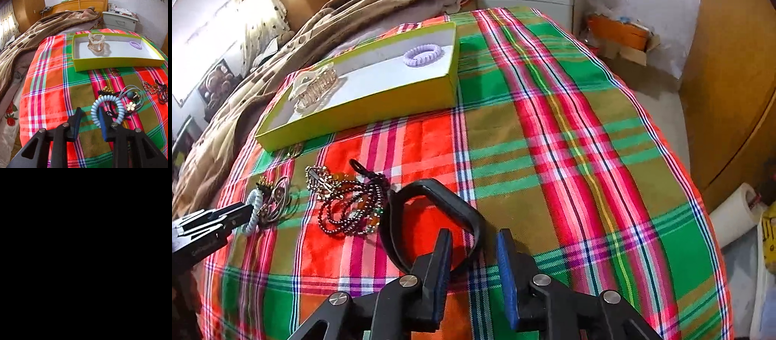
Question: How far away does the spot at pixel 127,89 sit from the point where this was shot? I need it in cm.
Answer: 13.9 cm

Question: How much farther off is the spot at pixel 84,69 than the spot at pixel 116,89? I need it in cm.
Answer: 2.8 cm

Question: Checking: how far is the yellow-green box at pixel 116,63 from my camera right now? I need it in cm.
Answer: 16.1 cm

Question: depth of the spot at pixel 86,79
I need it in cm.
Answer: 16.0 cm

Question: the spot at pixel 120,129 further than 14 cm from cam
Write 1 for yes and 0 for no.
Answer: 0

